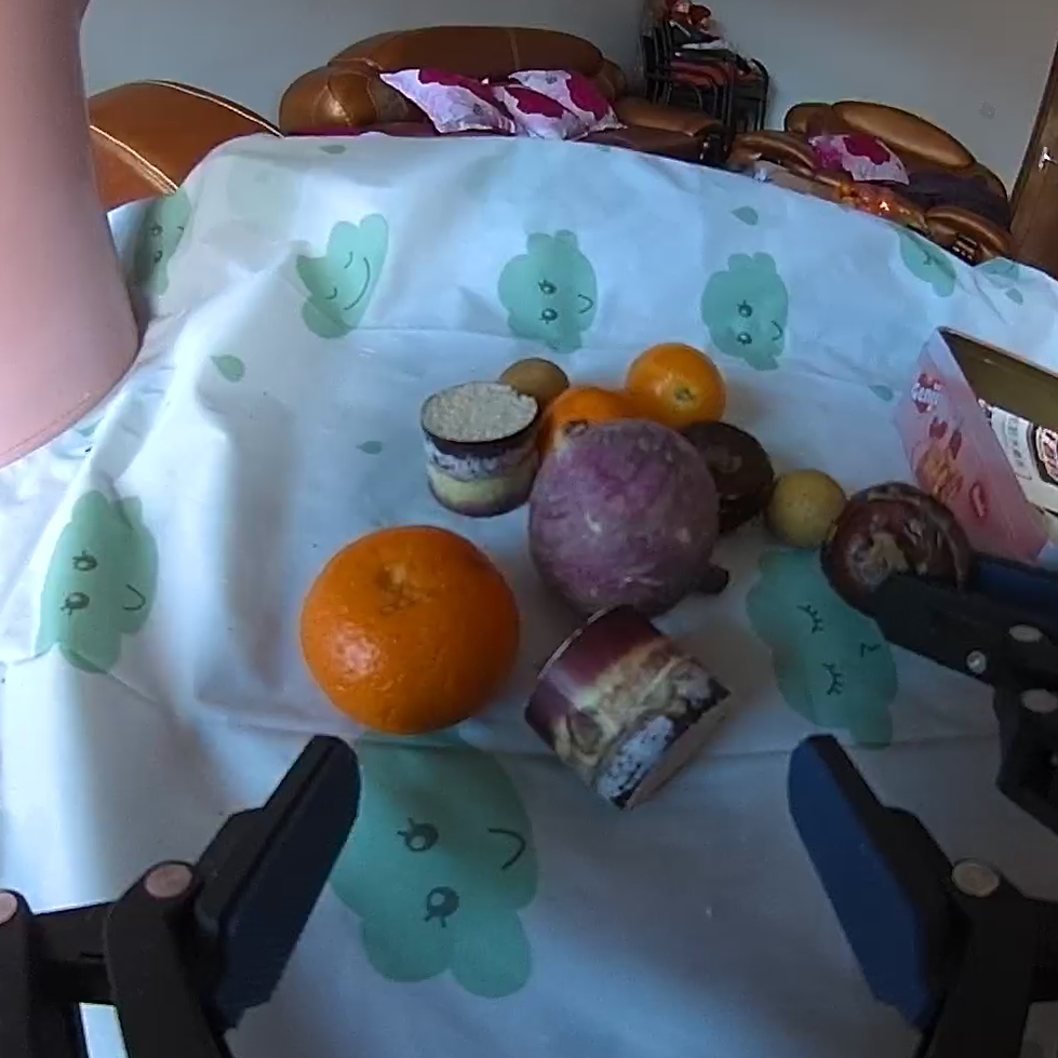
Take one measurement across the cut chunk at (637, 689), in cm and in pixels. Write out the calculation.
Actual size: about 3.2 cm
Edges: (567, 766), (678, 645)
Apparent size = sqrt((678 - 567)^2 + (766 - 645)^2) = 164 px
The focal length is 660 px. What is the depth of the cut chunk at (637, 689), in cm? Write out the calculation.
Depth = focal length * actual size / apparent size = 660 * 3.2 / 164 = 12.9 cm
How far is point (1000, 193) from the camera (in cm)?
269.2
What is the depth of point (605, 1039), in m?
0.101
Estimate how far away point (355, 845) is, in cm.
12.1
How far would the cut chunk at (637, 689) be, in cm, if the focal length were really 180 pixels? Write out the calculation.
Depth = focal length * actual size / apparent size = 180 * 3.2 / 164 = 3.5 cm
